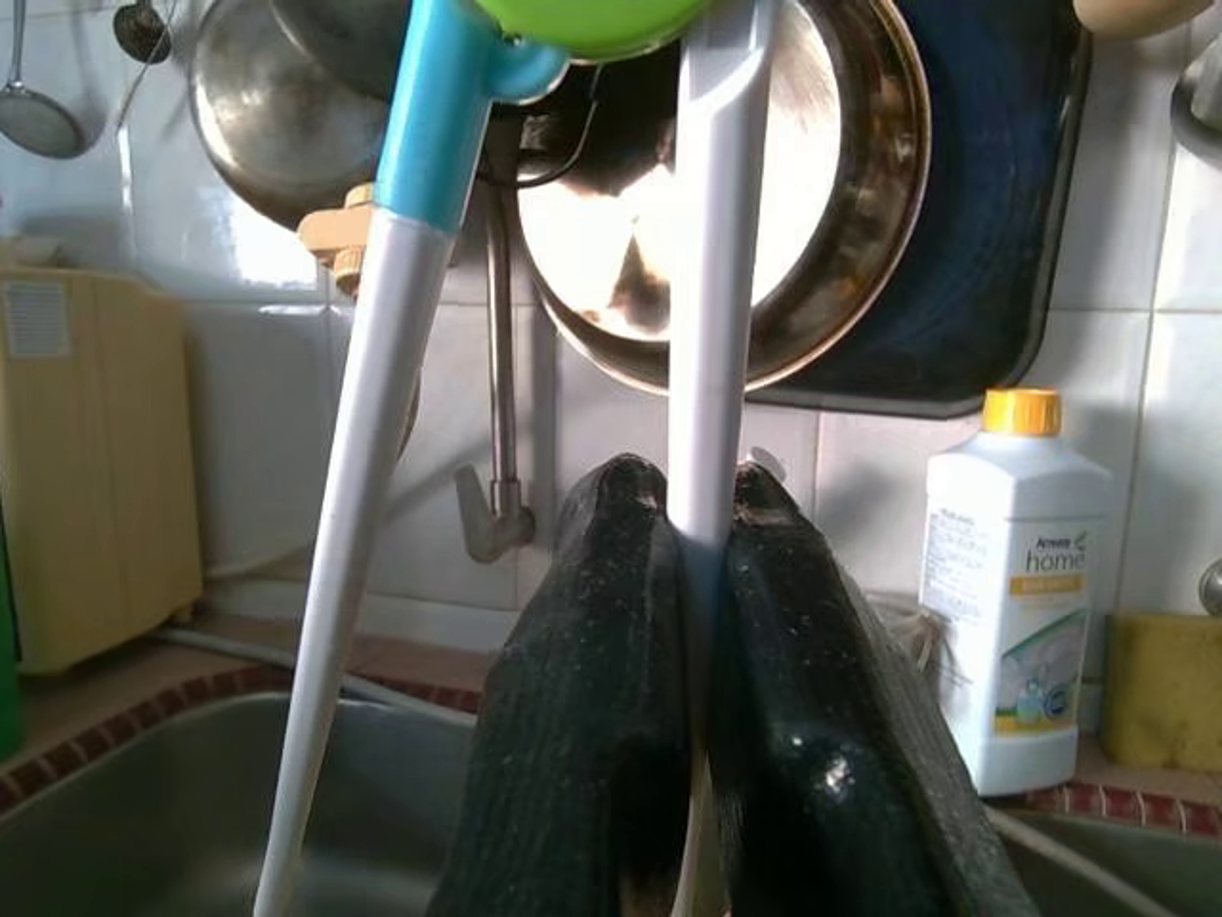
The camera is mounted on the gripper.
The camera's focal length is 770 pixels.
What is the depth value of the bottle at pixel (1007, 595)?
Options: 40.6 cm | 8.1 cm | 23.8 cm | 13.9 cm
40.6 cm
